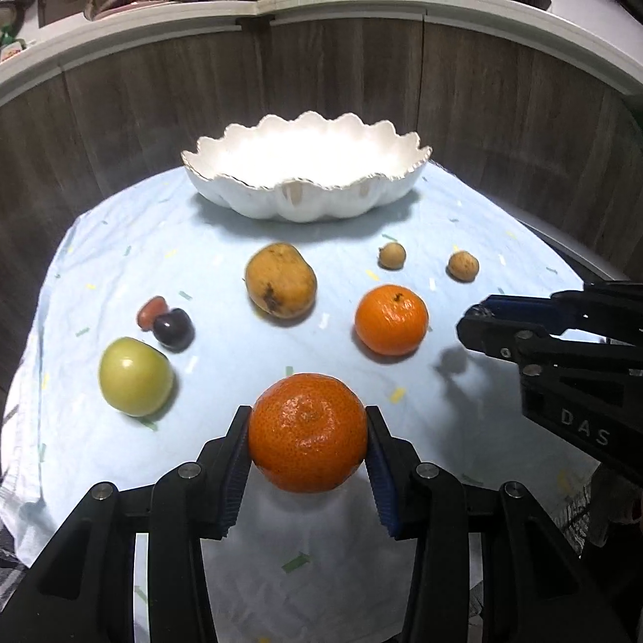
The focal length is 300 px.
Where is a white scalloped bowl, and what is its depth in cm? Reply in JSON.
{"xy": [306, 168], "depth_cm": 37.5}
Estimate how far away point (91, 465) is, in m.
0.14
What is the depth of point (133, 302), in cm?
23.4
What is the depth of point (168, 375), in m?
0.17
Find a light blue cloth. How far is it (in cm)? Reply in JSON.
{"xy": [156, 237], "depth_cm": 29.5}
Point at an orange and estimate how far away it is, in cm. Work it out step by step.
Position in the image: (306, 427)
Opposite edges: (249, 432), (366, 432)
Size in the image = 366 − 249 = 117 px
Physical size ≈ 4.0 cm
Depth = focal length × physical size / size in the image = 300 × 4.0 / 117 = 10.3 cm
